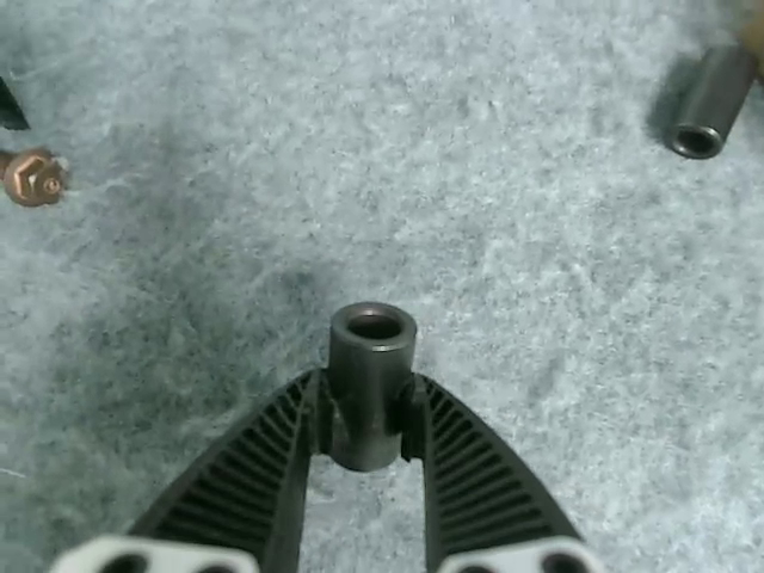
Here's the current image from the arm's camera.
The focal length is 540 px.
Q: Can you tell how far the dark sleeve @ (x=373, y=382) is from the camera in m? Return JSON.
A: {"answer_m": 0.120}
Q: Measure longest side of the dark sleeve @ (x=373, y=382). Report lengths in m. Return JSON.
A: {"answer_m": 0.041}
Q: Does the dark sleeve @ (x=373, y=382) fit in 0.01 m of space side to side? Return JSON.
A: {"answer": false}
